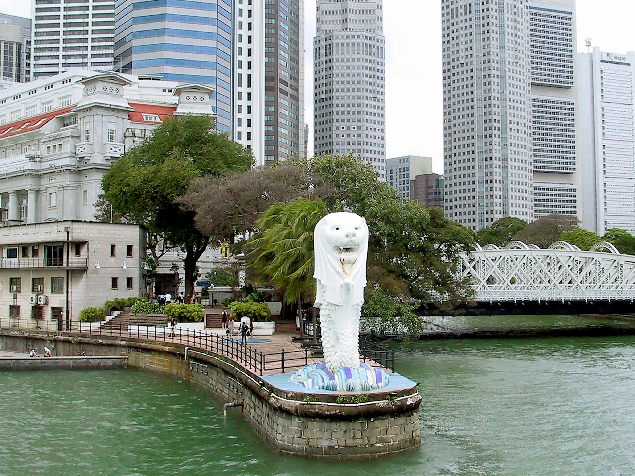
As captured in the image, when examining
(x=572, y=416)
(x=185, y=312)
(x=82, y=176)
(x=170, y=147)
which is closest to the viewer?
(x=572, y=416)

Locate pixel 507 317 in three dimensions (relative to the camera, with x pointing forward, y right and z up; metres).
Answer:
(73.58, 20.12, -8.39)

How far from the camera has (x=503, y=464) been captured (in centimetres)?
1907

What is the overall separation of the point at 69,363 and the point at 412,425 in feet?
77.3

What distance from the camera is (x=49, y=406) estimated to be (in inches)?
1104

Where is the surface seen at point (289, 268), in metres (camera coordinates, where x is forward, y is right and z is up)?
(34.64, -1.37, -1.51)

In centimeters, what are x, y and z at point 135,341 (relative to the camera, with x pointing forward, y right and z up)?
(3764, -971, -553)

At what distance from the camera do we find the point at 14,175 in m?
73.0

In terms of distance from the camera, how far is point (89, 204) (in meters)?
67.7

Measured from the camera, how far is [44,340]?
42.0m

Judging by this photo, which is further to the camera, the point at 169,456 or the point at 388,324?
the point at 388,324

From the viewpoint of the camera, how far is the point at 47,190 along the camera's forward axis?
232ft

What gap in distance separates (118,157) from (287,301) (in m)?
37.0

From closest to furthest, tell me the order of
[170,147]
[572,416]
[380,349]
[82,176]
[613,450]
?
1. [613,450]
2. [572,416]
3. [380,349]
4. [170,147]
5. [82,176]

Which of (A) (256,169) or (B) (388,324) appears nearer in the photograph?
(B) (388,324)

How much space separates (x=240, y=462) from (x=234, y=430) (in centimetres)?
373

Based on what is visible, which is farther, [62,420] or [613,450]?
[62,420]

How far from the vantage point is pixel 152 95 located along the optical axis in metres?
79.3

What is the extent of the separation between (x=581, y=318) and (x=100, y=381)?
5617 centimetres

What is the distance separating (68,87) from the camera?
7749 centimetres

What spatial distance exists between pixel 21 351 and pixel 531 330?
1534 inches

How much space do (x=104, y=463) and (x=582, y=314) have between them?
53755 mm

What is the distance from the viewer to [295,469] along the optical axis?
18.4 m
